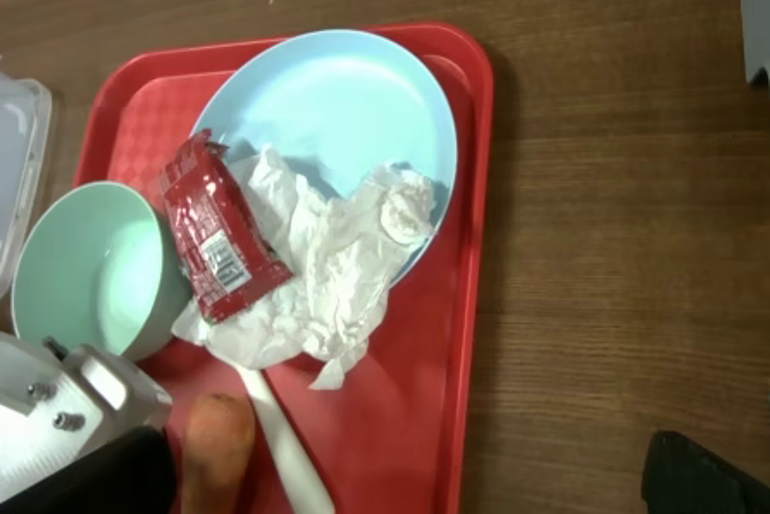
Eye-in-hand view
Query: Does the red wrapper need moving right or left to be centred horizontally in the frame?
Result: Right.
Query: If the gripper fingers can only open to 3 in, is the red wrapper narrow enough to fit between them?
Result: Yes.
Query: Horizontally in the image, is the red tray at column 381, row 426 on the left or the right of the red wrapper?
Result: Right.
Query: Looking at the picture, is the pale blue plate at column 335, row 99 down or up from the red tray at column 381, row 426? Just say which.
Result: Up.
